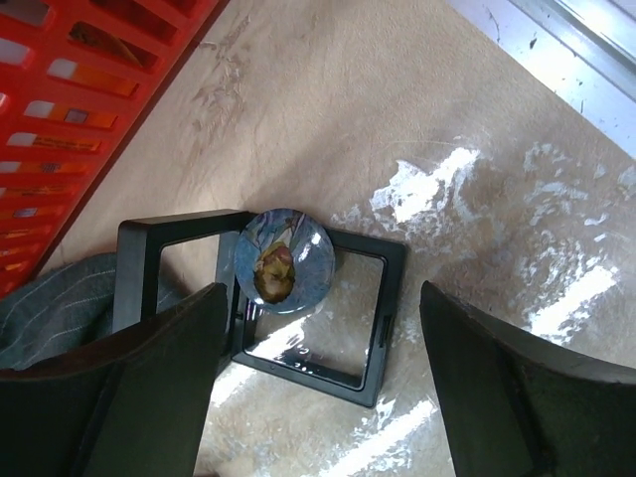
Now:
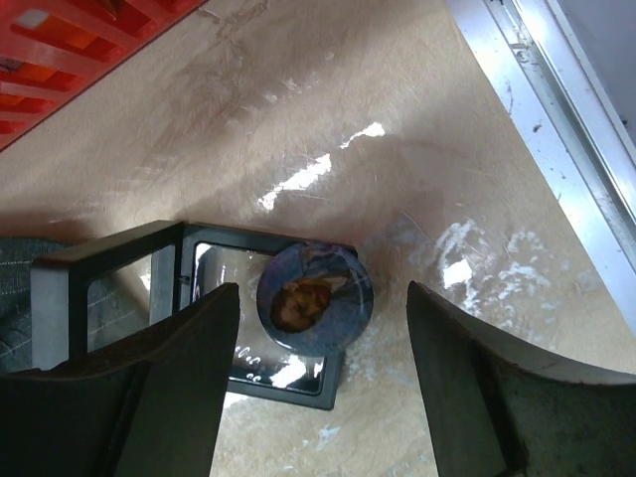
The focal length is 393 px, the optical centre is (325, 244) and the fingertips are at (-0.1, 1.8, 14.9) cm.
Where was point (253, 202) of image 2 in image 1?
[268, 188]
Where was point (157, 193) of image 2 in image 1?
[195, 202]
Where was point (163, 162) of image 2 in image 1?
[195, 174]
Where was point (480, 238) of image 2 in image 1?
[491, 165]
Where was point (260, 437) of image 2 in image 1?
[321, 420]
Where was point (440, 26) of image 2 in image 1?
out of view
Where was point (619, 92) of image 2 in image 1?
out of view
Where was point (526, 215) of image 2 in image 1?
[534, 128]
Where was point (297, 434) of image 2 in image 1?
[355, 413]
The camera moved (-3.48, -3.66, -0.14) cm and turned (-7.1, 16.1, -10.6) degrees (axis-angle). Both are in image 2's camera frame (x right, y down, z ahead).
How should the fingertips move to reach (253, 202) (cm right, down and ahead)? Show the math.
In image 1: (268, 188)
Lens distortion: small
Corrected for the turn = (268, 188) rotated by (7.1, -16.1, 10.6) degrees = (162, 108)
Shift in y = 108 - 202 = -94 px
Pixels from centre = 108 - 244 = -136 px
Depth = (focal length · move down - pixels from centre · move ahead) / shift = (393 · (-3.66) - (-136) · (-0.14)) / (-94) = (-1438.38 - 19.04) / (-94) = -1457.42 / (-94) = 15.5 cm
Right of the camera = (x - centre x) · depth / focal length = (253 - 325) · 15.5 / 393 = -2.8 cm
Down from the camera = (y - centre y) · depth / focal length = (202 - 244) · 15.5 / 393 = -1.7 cm
Offset = (right, down, depth) - fingertips = (-2.8, -1.7, 15.5) - (-0.1, 1.8, 14.9) = (-2.7, -3.5, 0.6) cm
Between the fingers? no
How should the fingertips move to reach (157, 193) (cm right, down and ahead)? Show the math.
In image 1: (195, 202)
Lens distortion: small
Corrected for the turn = (195, 202) rotated by (7.1, -16.1, 10.6) degrees = (68, 103)
Shift in y = 103 - 193 = -90 px
Pixels from centre = 103 - 244 = -141 px
Depth = (focal length · move down - pixels from centre · move ahead) / shift = (393 · (-3.66) - (-141) · (-0.14)) / (-90) = (-1438.38 - 19.74) / (-90) = -1458.12 / (-90) = 16.2 cm
Right of the camera = (x - centre x) · depth / focal length = (157 - 325) · 16.2 / 393 = -6.9 cm
Down from the camera = (y - centre y) · depth / focal length = (193 - 244) · 16.2 / 393 = -2.1 cm
Offset = (right, down, depth) - fingertips = (-6.9, -2.1, 16.2) - (-0.1, 1.8, 14.9) = (-6.8, -3.9, 1.3) cm
Between the fingers? no
